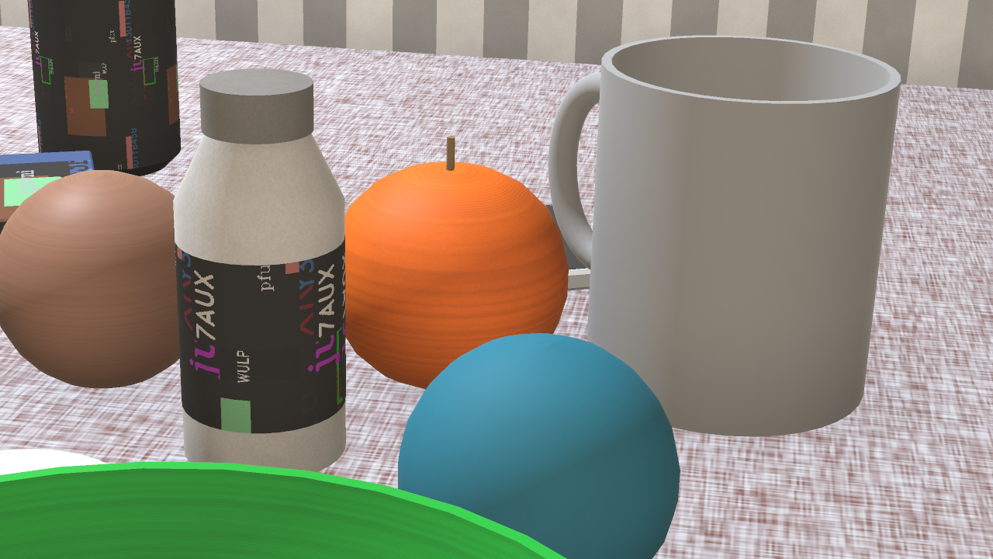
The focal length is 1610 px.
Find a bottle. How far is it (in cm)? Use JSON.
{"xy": [261, 279], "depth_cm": 42.4}
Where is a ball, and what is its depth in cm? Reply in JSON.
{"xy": [548, 446], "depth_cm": 35.0}
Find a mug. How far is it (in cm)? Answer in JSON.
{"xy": [733, 223], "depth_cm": 45.7}
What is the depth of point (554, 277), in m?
0.484
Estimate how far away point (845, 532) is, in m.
0.428
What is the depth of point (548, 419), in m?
0.353
